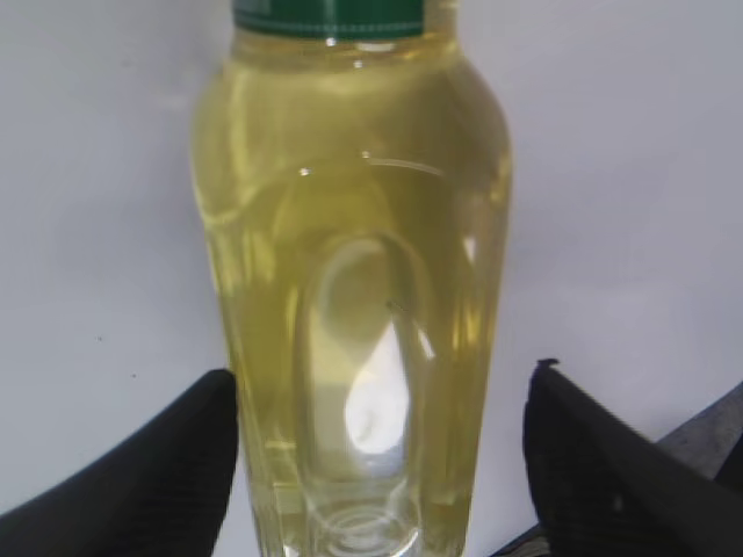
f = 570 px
**The bottle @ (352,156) — how far ahead of the fingertips along the approach axis, in inches?**
Roughly 1.9 in ahead of the tips.

**Is the robot's tool lined up with the bottle, allowing 1 in of error? True or false?**
False

